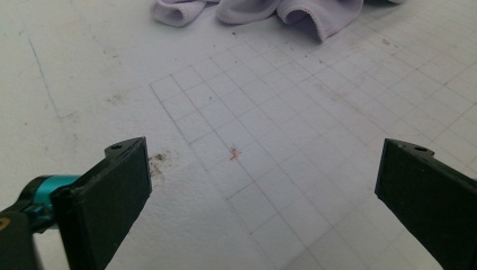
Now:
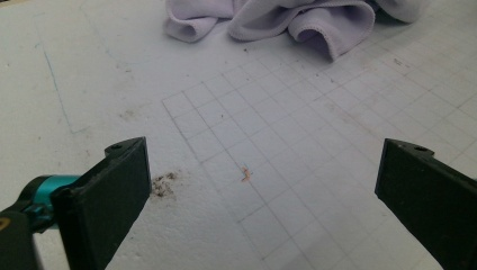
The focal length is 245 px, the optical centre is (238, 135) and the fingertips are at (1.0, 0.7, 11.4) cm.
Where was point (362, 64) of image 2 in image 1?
[351, 45]
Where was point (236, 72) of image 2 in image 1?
[225, 55]
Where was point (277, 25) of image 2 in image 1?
[266, 7]
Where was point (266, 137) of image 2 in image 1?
[254, 117]
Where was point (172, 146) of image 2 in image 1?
[160, 128]
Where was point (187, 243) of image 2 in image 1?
[176, 221]
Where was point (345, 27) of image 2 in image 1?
[334, 8]
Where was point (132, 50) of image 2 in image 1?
[119, 35]
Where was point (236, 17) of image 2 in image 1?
[224, 0]
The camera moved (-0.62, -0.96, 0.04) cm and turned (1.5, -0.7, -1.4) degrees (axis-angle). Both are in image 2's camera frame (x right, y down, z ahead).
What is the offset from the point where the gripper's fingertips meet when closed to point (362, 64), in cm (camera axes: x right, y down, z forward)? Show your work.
Same point in image 1: (351, 45)
Lens distortion: small
Without the rotation = (351, 45) rotated by (-1.5, 0.7, 1.4) degrees = (356, 55)
Disparity in y = 55 - 64 = -9 px, too small to triangulate
Depth ≈ 23.2 cm
Right of the camera = (x - centre x) * depth / focal length = (362 - 238) * 23.2 / 245 = 11.7 cm
Down from the camera = (y - centre y) * depth / focal length = (64 - 135) * 23.2 / 245 = -6.7 cm
Offset = (right, down, depth) - fingertips = (11.7, -6.7, 23.2) - (1.0, 0.7, 11.4) = (10.7, -7.4, 11.8) cm
Between the fingers? no
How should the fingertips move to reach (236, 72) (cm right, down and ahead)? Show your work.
Same point in image 1: (225, 55)
Lens distortion: small
Without the rotation = (225, 55) rotated by (-1.5, 0.7, 1.4) degrees = (230, 62)
Disparity in y = 62 - 72 = -10 px
Pixels from centre = 62 - 135 = -73 px
Depth = (focal length * move down - pixels from centre * move ahead) / disparity = (245 * (-0.96) - (-73) * 0.04) / (-10) = (-235.2 - (-2.92)) / (-10) = -232.28 / (-10) = 23.2 cm
Right of the camera = (x - centre x) * depth / focal length = (236 - 238) * 23.2 / 245 = -0.2 cm
Down from the camera = (y - centre y) * depth / focal length = (72 - 135) * 23.2 / 245 = -6.0 cm
Offset = (right, down, depth) - fingertips = (-0.2, -6.0, 23.2) - (1.0, 0.7, 11.4) = (-1.2, -6.7, 11.8) cm
Between the fingers? no
